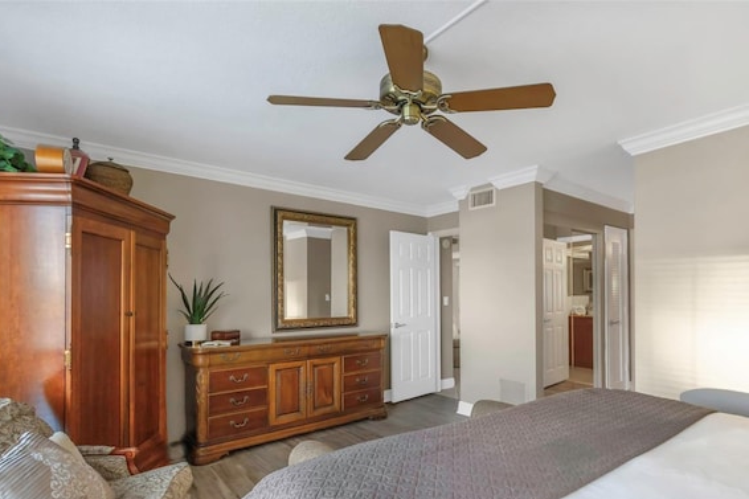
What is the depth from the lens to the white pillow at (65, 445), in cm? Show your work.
Opposite edges: (49, 437), (84, 461)
Real span across the view ≈ 16.9 cm
Span in pixels = √((84 − 49)² + (461 − 437)²) = 42 px
Focal length ≈ 390 px
Depth = focal length × real span ÷ span in pixels = 390 × 16.9 ÷ 42 = 156.9 cm
